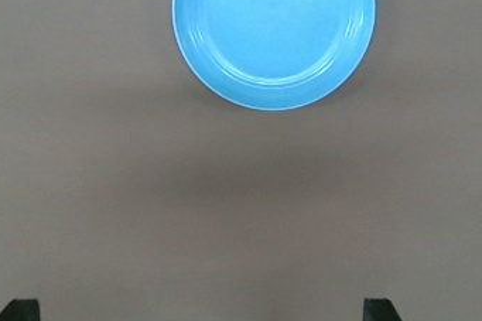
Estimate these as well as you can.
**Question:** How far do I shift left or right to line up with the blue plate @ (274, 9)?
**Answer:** Right 47 millimeters.

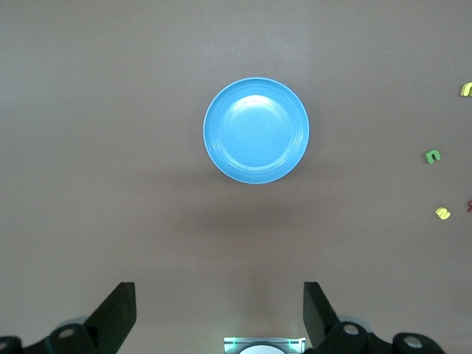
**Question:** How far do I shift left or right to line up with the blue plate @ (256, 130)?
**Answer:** Right 44 millimeters.

